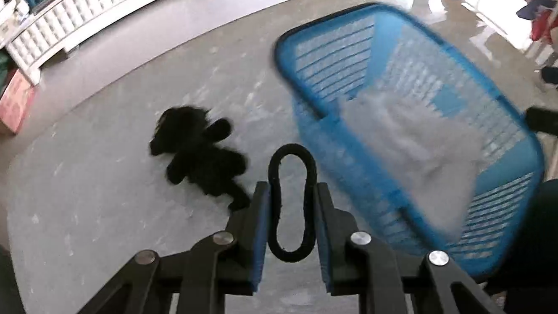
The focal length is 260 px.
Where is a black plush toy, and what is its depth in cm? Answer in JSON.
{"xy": [203, 155], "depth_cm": 25.1}
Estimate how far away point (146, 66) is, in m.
0.387
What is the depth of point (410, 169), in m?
0.219
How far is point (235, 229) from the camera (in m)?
0.081
